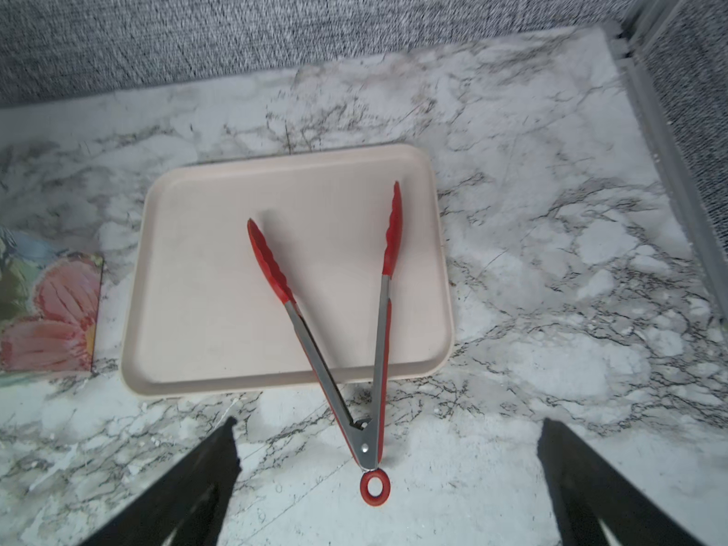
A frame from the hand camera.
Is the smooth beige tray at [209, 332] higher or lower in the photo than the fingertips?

higher

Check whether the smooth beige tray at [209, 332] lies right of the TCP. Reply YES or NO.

NO

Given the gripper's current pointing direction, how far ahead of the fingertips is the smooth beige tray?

17.9 cm

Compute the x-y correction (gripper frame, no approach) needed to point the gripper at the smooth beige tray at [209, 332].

17.4 cm to the left and 9.6 cm down

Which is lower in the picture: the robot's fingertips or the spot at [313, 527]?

the spot at [313, 527]

